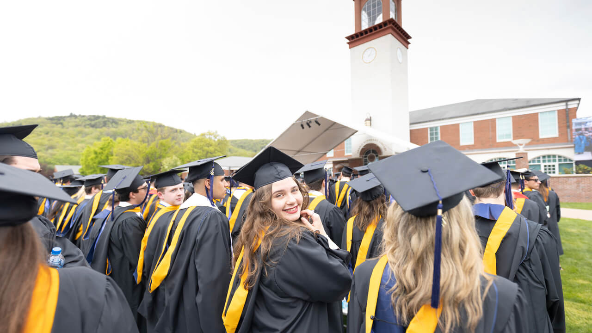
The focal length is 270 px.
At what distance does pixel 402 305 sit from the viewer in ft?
3.83

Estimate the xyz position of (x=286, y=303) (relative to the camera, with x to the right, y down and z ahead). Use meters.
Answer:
(-0.06, 0.89, 1.77)

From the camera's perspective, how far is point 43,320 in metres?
0.86

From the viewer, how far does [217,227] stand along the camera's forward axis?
2.50m

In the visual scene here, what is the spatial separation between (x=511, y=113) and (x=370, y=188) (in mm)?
25812

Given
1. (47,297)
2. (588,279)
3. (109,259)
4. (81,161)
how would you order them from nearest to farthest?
(47,297) < (109,259) < (588,279) < (81,161)

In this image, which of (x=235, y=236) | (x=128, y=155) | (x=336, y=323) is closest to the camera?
(x=336, y=323)

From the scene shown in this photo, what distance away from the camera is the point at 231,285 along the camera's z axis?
1979 millimetres

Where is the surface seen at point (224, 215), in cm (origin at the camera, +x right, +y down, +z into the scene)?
(-70, 48, 265)

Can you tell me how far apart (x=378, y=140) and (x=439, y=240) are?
2178 cm

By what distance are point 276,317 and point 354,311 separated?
62cm

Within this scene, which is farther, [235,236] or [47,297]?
[235,236]

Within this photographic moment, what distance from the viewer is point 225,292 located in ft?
7.78

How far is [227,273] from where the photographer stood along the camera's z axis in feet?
7.89

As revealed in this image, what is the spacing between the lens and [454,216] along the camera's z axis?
1.18 m

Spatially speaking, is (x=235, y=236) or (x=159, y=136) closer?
(x=235, y=236)

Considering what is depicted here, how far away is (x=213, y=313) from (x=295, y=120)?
12.4m

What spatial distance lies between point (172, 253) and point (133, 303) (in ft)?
4.69

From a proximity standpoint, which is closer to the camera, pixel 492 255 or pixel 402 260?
pixel 402 260

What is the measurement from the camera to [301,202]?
7.38ft

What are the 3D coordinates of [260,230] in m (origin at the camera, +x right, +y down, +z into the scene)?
(-0.25, 0.45, 1.93)

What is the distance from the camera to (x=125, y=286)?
3.23 m

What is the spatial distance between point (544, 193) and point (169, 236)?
822 cm
